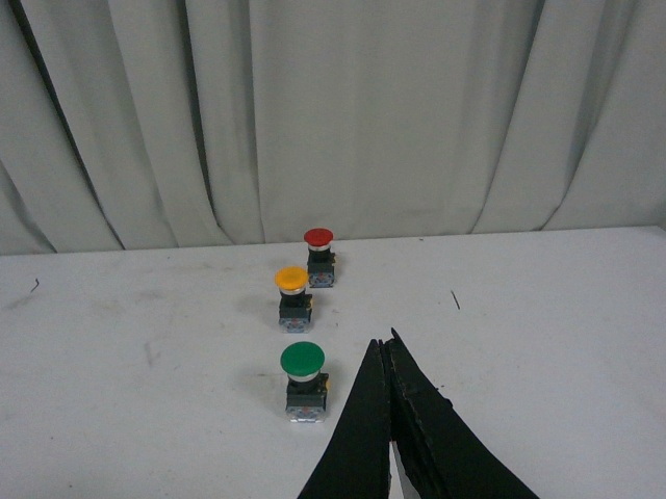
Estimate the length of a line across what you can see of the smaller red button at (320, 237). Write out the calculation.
Actual size ≈ 3.6 cm
Opposite edges: (304, 237), (332, 237)
Apparent size = 332 − 304 = 28 px
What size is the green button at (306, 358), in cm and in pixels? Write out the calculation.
Actual size ≈ 3.7 cm
Opposite edges: (281, 358), (324, 358)
Apparent size = 324 − 281 = 43 px
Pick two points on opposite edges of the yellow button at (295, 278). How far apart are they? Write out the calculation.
Actual size ≈ 3.5 cm
Opposite edges: (275, 278), (307, 278)
Apparent size = 307 − 275 = 32 px
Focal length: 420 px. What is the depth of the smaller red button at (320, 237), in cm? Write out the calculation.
Depth = focal length × actual size / apparent size = 420 × 3.6 / 28 = 54.0 cm
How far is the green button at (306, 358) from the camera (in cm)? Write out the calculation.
Depth = focal length × actual size / apparent size = 420 × 3.7 / 43 = 36.1 cm
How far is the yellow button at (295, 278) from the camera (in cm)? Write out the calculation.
Depth = focal length × actual size / apparent size = 420 × 3.5 / 32 = 45.9 cm
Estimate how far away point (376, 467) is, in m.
0.063
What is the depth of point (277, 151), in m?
0.555
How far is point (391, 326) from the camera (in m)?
0.495
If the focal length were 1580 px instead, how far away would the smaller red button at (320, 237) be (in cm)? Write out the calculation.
Depth = focal length × actual size / apparent size = 1580 × 3.6 / 28 = 203.1 cm
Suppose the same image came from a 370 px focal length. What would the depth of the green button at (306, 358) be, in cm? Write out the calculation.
Depth = focal length × actual size / apparent size = 370 × 3.7 / 43 = 31.8 cm
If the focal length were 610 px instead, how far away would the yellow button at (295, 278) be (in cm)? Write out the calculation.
Depth = focal length × actual size / apparent size = 610 × 3.5 / 32 = 66.7 cm
